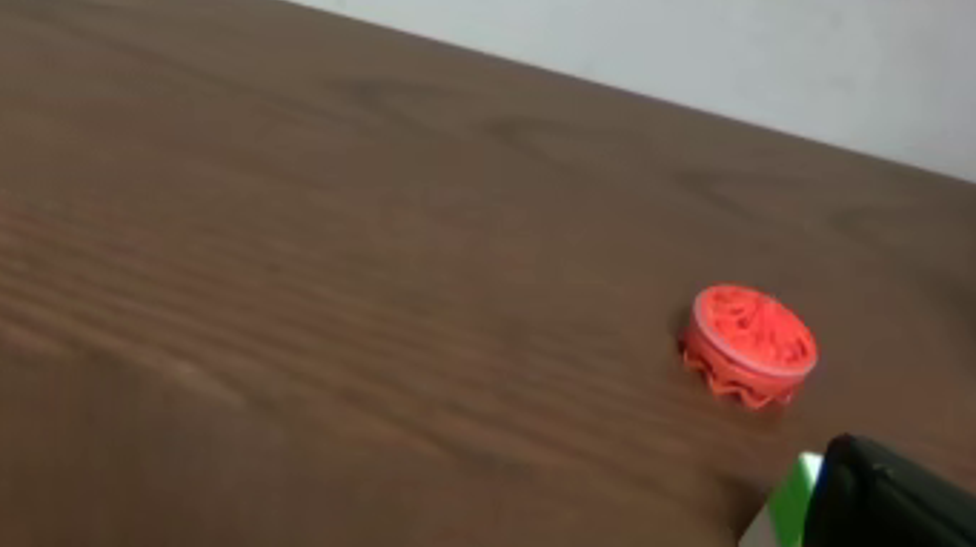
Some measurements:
<question>Guess how far the orange round toy located at column 751, row 345 is from the lens. (Unit: m)</question>
<answer>0.377</answer>
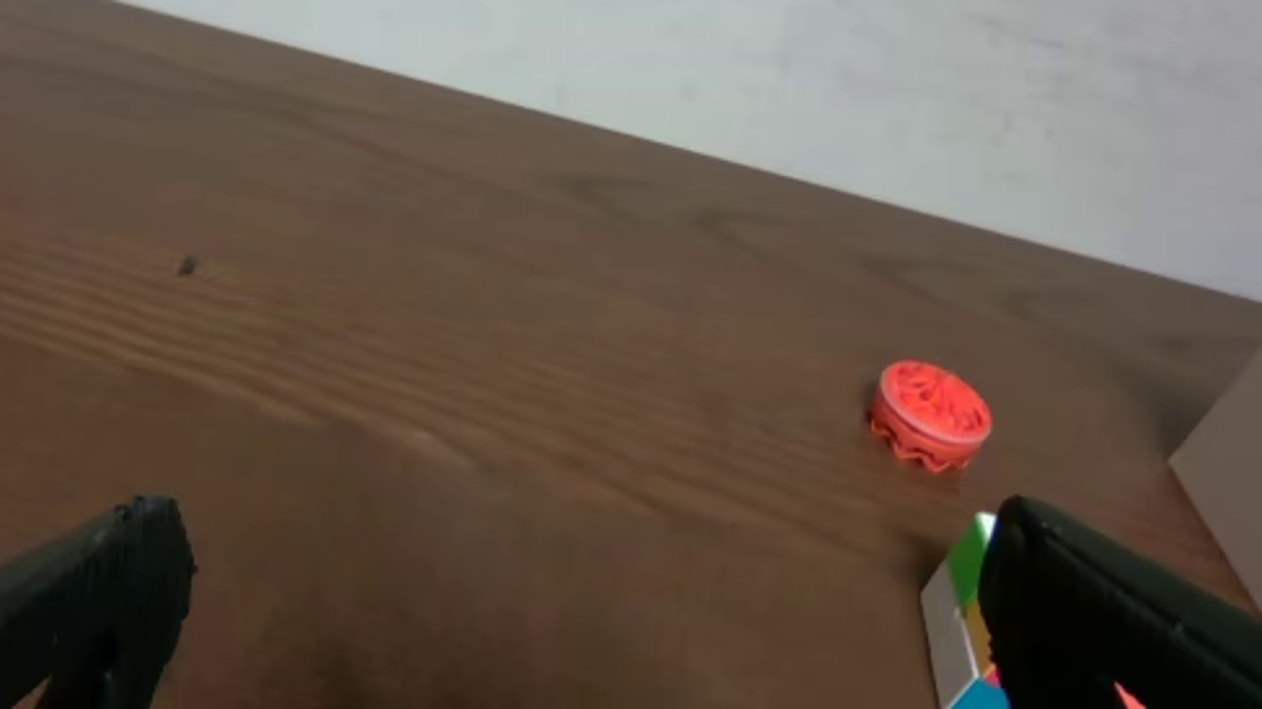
<question>Guess how far the orange round toy located at column 932, row 415 is from the lens. (Unit: m)</question>
<answer>0.375</answer>
